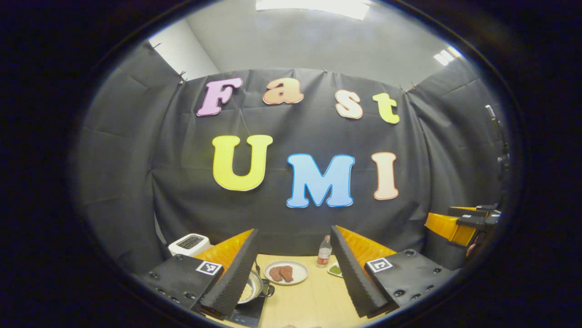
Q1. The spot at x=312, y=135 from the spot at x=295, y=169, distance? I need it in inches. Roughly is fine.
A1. 9 inches

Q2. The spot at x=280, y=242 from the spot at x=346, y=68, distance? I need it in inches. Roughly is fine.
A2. 103 inches

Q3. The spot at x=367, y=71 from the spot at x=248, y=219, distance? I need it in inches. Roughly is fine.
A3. 104 inches

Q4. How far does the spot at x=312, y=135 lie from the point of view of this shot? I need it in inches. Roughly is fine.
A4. 31 inches

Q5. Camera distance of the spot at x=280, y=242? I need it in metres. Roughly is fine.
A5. 0.69 metres

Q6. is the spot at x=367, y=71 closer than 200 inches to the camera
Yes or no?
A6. yes

